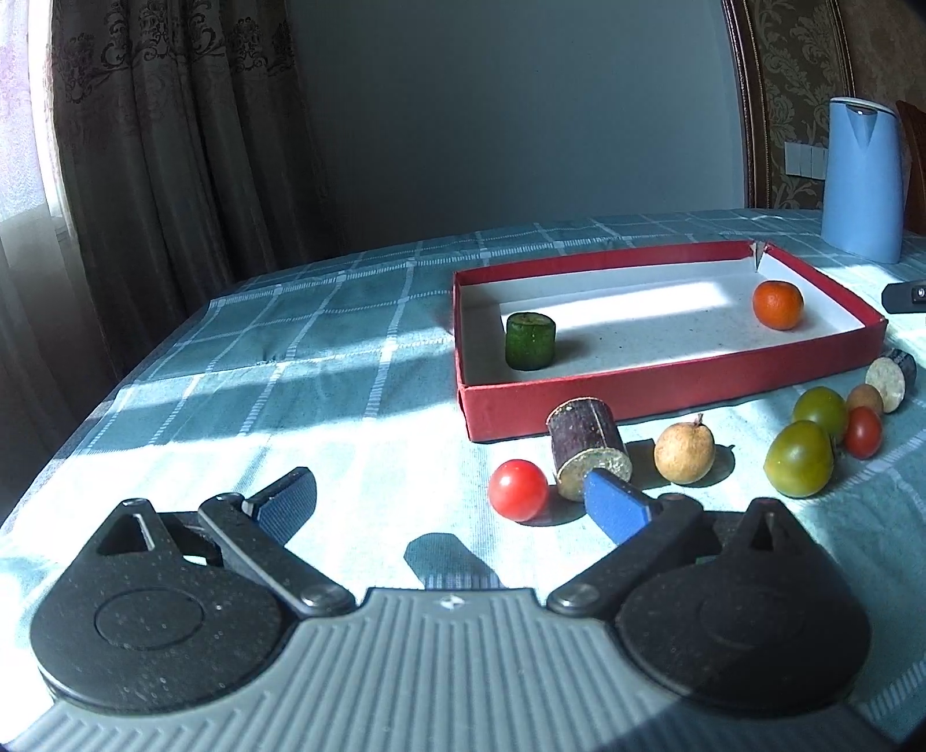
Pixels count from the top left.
The width of the red tomato at pixel (517, 489) is 2.4 centimeters.
From the camera's viewpoint, the closer of the checked bench at pixel (232, 404) and the purple cane stub at pixel (588, 454) is the purple cane stub.
Relative to the camera, the red tomato at pixel (517, 489) sits at a depth of 16.5 centimeters.
